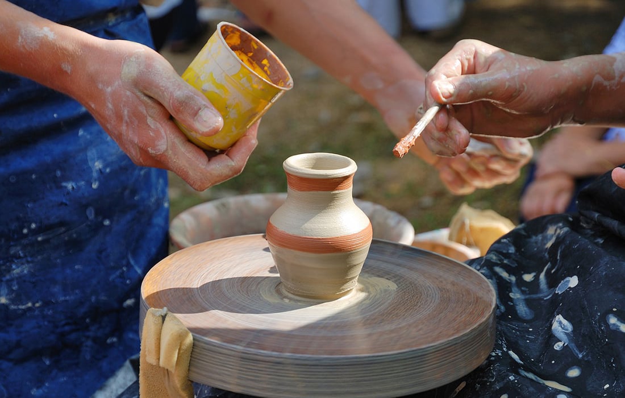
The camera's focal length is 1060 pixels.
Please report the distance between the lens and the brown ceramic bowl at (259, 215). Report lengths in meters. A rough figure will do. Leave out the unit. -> 1.18
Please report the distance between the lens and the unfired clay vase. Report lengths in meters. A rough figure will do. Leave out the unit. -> 0.80
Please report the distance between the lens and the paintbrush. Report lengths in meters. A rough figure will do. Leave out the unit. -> 0.81
